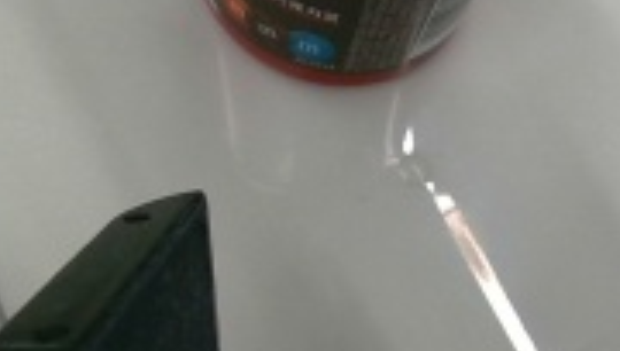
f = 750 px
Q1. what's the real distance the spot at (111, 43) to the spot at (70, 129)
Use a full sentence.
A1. The distance separating the spot at (111, 43) and the spot at (70, 129) is roughly 2.2 cm.

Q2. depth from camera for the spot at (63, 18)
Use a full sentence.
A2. The spot at (63, 18) sits 17.3 cm from the camera.

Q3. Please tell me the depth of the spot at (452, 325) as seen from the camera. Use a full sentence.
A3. Seen from the camera, the spot at (452, 325) lies at a depth of 16.1 cm.

